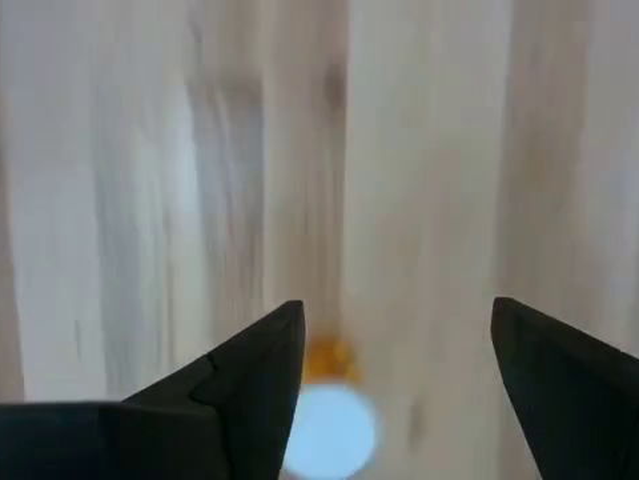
Which sits further from the lens, the white round cap at 326,426 or the point at 250,248?
point at 250,248
So how far away from us is the point at 64,214 in this picture, in m? Number only.
0.236
How far away from the viewer does the point at 96,126 sit, in m? Number only.
0.231
How far is the point at 314,207 from me, looking through this camera, in m? Number only.
0.234
Checking: how far is the point at 187,360 from my camera right now, in m? Number only.
0.245
I'd like the distance from the camera to the point at 91,308. In m, please. Number only.
0.242
Say the depth of the point at 336,364. In m, please. Number only.
0.244
